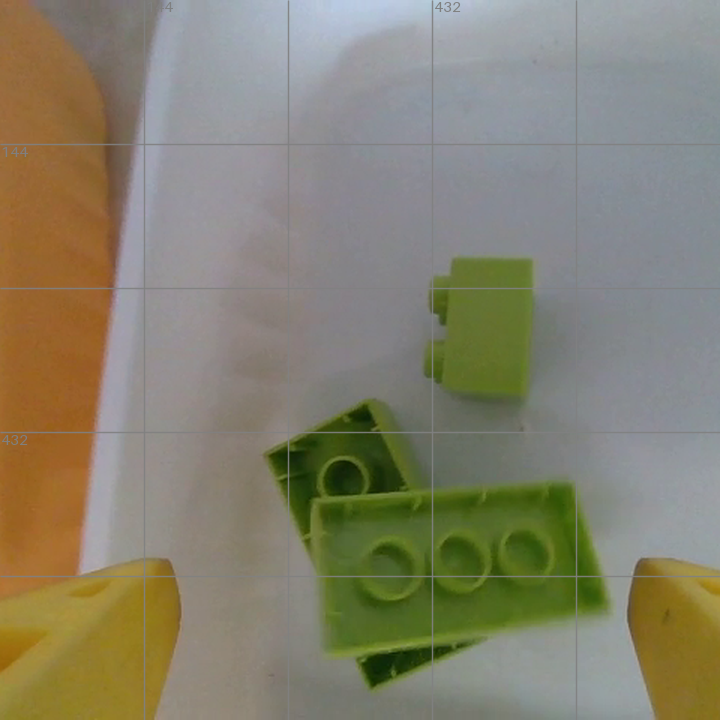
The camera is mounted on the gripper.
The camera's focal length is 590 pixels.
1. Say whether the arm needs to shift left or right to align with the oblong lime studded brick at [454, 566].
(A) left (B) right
(B)
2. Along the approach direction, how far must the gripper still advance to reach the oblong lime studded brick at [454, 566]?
2.1 cm
